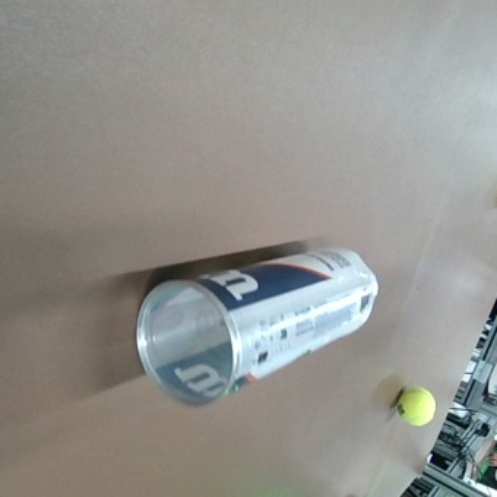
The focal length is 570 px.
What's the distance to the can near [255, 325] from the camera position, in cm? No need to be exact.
34 centimeters
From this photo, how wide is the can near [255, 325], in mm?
71 millimeters
